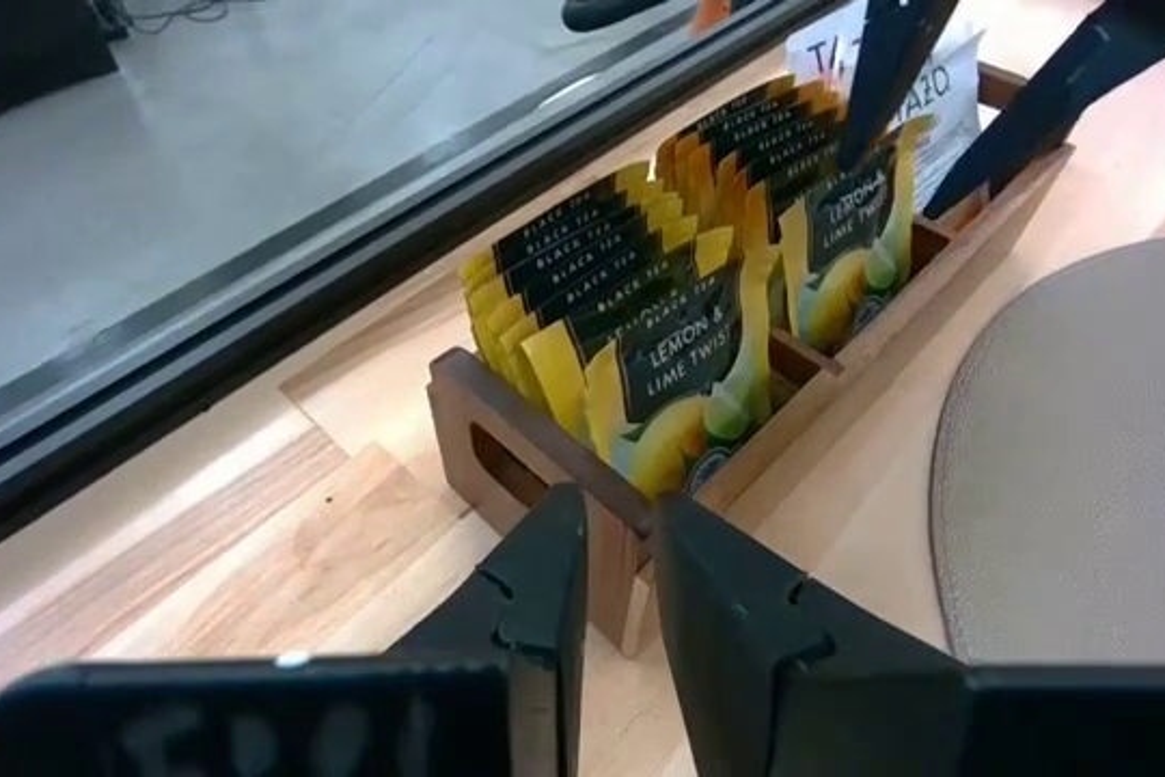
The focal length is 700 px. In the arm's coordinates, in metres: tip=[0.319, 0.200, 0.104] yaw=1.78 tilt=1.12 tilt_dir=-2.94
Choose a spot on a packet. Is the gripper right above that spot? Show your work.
Packet: pixel (848, 223)
Where the gripper would land: (600, 727)
Gap right in the image: about 0.072 m
Gap up in the image: about 0.113 m
Image right, in the arm's axes = (cos(yaw), sin(yaw)) = (cos(1.78), sin(1.78)) = (-0.208, 0.978)
Image up, in the arm's axes = (-sin(yaw), cos(yaw)) = (-0.978, -0.208)
Move = gap right * image right + gap up * image up = 0.072 * (-0.208, 0.978) + 0.113 * (-0.978, -0.208) = (-0.125, 0.047) m
Goal = tip + move = (0.319, 0.200) + (-0.125, 0.047) = (0.194, 0.247) m
Distance to move = sqrt((-0.125)^2 + 0.047^2) = 0.134 m
Lined up (within 0.02 m)? 0.134 >= 0.02, so no
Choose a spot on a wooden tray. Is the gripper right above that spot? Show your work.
Wooden tray: pixel (488, 413)
Where the gripper would land: (600, 727)
Gap right in the image: about -0.027 m
Gap up in the image: about 0.049 m
Image right, in the arm's axes = (cos(yaw), sin(yaw)) = (cos(1.78), sin(1.78)) = (-0.208, 0.978)
Image up, in the arm's axes = (-sin(yaw), cos(yaw)) = (-0.978, -0.208)
Move = gap right * image right + gap up * image up = -0.027 * (-0.208, 0.978) + 0.049 * (-0.978, -0.208) = (-0.042, -0.037) m
Goal = tip + move = (0.319, 0.200) + (-0.042, -0.037) = (0.277, 0.163) m
Distance to move = sqrt((-0.042)^2 + (-0.037)^2) = 0.056 m
Lined up (within 0.02 m)? 0.056 >= 0.02, so no
